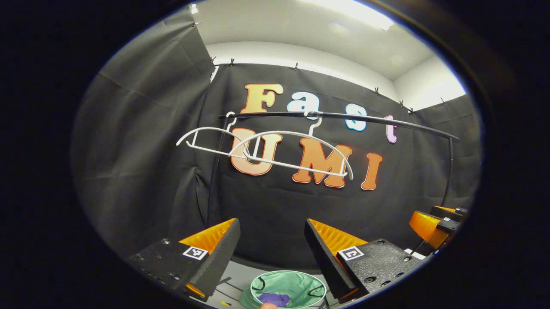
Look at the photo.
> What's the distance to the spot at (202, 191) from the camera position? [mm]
about 676 millimeters
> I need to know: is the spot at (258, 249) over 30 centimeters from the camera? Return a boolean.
true
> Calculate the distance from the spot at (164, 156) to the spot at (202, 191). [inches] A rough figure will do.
about 12 inches
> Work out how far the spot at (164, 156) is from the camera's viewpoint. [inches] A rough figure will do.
about 20 inches
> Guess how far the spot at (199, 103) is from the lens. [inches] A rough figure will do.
about 29 inches
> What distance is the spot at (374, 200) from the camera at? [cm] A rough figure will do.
about 62 centimeters
